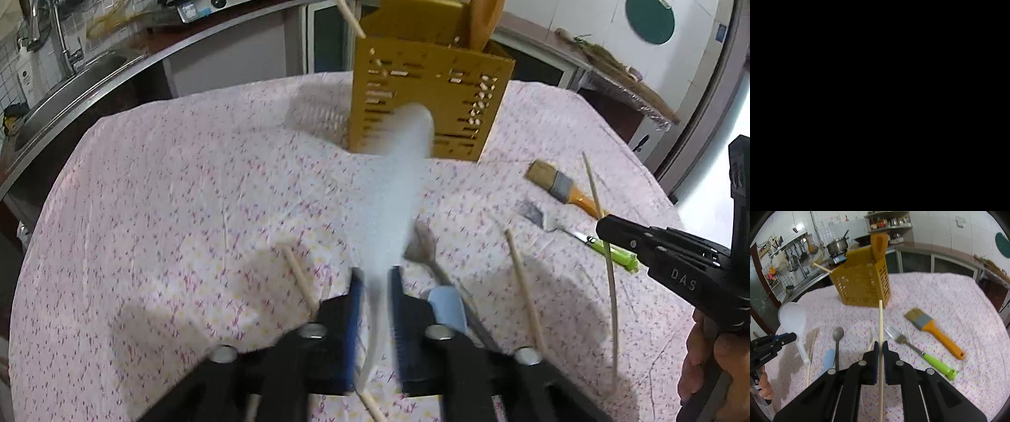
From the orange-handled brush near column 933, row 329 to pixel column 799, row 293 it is 99.3cm.
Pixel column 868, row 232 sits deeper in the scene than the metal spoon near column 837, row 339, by 100.2cm.
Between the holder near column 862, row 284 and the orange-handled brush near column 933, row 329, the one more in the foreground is the orange-handled brush.
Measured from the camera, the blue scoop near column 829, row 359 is 19.5cm away.
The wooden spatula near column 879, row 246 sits 21.6cm from the camera.
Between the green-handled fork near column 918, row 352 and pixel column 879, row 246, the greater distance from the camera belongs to pixel column 879, row 246.
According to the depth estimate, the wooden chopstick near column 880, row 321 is 13.9cm from the camera.
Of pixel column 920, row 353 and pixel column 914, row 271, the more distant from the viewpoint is pixel column 914, row 271.
